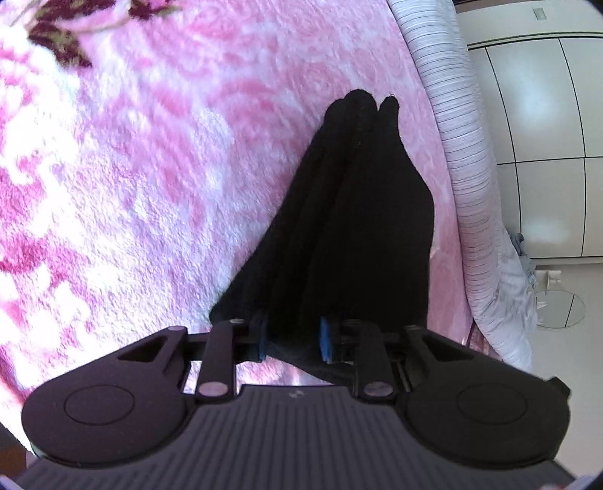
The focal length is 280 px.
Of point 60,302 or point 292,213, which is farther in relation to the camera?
point 292,213

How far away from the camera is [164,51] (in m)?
0.13

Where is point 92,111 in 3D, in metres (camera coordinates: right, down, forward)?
(-0.101, -0.064, 0.101)

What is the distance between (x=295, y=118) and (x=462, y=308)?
795mm

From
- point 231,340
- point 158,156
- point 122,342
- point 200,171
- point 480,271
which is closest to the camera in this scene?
point 231,340

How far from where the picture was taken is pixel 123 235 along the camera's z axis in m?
0.12

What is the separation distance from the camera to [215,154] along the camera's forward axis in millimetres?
162

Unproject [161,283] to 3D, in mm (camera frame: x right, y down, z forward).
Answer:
(-70, 23, 134)

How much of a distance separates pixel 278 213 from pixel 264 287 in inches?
2.14

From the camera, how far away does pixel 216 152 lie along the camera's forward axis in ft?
0.53

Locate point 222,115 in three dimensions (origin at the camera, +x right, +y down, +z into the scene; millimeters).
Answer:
(-48, -81, 166)

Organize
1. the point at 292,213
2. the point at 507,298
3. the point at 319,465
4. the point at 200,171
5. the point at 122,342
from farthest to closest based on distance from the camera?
1. the point at 507,298
2. the point at 292,213
3. the point at 200,171
4. the point at 122,342
5. the point at 319,465

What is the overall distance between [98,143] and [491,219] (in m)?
0.82

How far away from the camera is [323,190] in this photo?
202mm

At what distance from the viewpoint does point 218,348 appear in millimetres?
80

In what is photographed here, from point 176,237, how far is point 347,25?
1.257 ft

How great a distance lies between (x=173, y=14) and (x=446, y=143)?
640 millimetres

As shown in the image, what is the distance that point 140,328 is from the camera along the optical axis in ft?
0.40

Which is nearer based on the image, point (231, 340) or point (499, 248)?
point (231, 340)

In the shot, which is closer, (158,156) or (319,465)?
(319,465)

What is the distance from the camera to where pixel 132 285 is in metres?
0.12

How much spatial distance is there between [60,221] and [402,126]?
0.47 meters

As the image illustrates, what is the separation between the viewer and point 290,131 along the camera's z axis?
0.22 m
